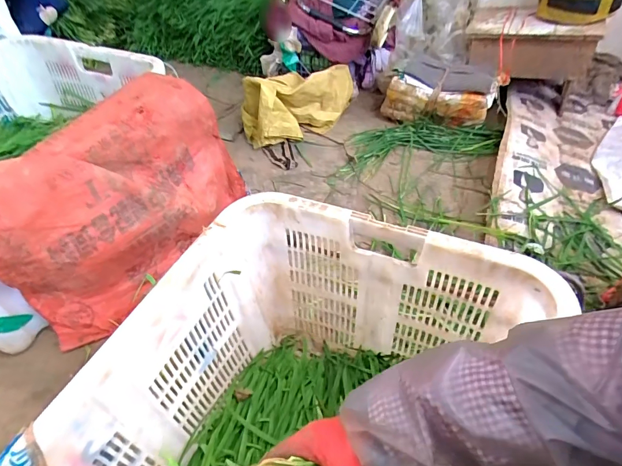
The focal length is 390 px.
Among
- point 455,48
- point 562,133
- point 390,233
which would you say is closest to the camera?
point 390,233

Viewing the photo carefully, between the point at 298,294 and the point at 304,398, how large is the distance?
185 millimetres

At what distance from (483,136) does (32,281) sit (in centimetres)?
135.9

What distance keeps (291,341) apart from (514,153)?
890mm

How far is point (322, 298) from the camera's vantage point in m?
0.73

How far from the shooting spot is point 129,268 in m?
0.88

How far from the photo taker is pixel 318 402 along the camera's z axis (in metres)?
0.68

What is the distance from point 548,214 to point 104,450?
1.10m

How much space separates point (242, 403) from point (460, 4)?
1.50m

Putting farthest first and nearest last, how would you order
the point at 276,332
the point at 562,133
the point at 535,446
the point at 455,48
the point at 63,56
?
the point at 455,48, the point at 562,133, the point at 63,56, the point at 276,332, the point at 535,446

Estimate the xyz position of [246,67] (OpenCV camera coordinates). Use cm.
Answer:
(-31.4, -81.2, 190.7)

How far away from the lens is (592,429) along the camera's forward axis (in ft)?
0.88

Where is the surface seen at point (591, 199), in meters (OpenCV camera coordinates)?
(0.786, -0.095, 1.089)

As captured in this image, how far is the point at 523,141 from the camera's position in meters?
1.24

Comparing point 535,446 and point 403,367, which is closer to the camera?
point 535,446

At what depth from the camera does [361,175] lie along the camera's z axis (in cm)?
128.7

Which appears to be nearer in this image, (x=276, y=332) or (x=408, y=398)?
(x=408, y=398)

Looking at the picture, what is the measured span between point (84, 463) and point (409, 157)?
1.24 metres

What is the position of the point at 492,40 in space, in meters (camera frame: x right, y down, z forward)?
(0.707, -0.751, 1.508)

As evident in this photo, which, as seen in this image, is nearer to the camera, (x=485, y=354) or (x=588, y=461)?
(x=588, y=461)

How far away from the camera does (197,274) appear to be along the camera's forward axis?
1.781ft

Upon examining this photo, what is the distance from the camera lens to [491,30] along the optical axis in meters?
1.50

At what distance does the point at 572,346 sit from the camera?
0.937ft
